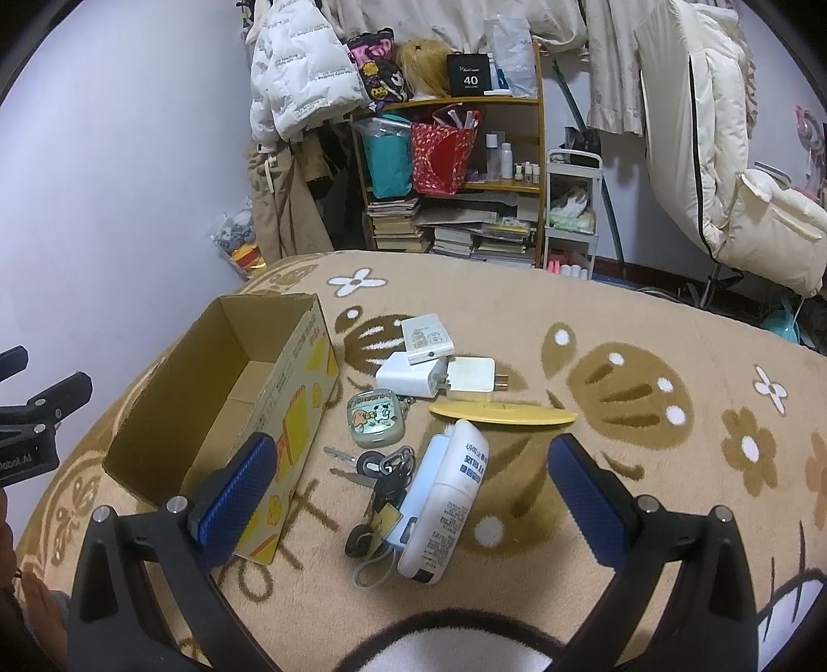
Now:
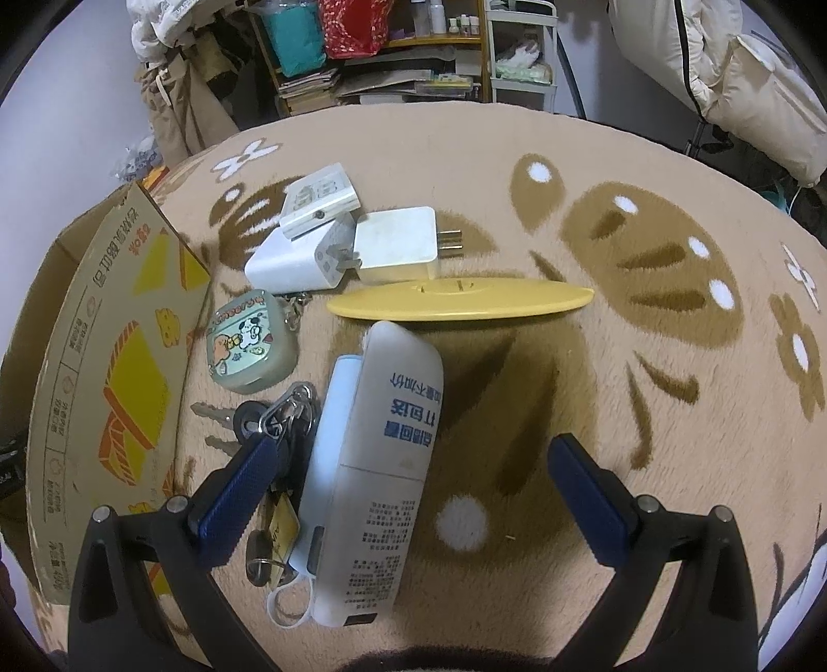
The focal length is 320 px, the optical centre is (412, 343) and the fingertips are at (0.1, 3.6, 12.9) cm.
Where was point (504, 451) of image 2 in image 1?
[516, 494]
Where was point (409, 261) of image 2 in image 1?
[477, 390]
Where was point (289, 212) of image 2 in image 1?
[412, 348]
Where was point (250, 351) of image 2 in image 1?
[382, 423]
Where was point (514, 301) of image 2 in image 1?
[533, 417]
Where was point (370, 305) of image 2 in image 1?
[453, 410]
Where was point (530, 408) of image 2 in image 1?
[535, 474]
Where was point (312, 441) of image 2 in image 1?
[412, 475]
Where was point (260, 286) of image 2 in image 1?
[388, 387]
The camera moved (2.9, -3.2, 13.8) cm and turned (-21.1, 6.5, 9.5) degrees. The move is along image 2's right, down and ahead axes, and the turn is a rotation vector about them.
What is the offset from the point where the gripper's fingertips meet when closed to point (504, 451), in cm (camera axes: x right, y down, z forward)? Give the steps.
Match in image 1: (516, 494)
Lens distortion: too large to triangulate
Estimated depth ≈ 14.1 cm
Right of the camera ≈ 4.4 cm
Down from the camera ≈ 5.1 cm
Offset = (right, down, depth) − fingertips = (4.4, 5.1, 14.1) − (0.1, 3.6, 12.9) = (4.3, 1.5, 1.2) cm
Between the fingers? maybe
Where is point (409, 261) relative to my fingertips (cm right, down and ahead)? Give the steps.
Match in image 1: (477, 390)
Lens distortion: too large to triangulate
Estimated depth ≈ 17.4 cm
Right of the camera = (x − centre x) × depth ÷ focal length = (409 − 412) × 17.4 ÷ 320 = -0.2 cm
Down from the camera = (y − centre y) × depth ÷ focal length = (261 − 343) × 17.4 ÷ 320 = -4.5 cm
Offset = (right, down, depth) − fingertips = (-0.2, -4.5, 17.4) − (0.1, 3.6, 12.9) = (-0.3, -8.1, 4.5) cm
Between the fingers? no
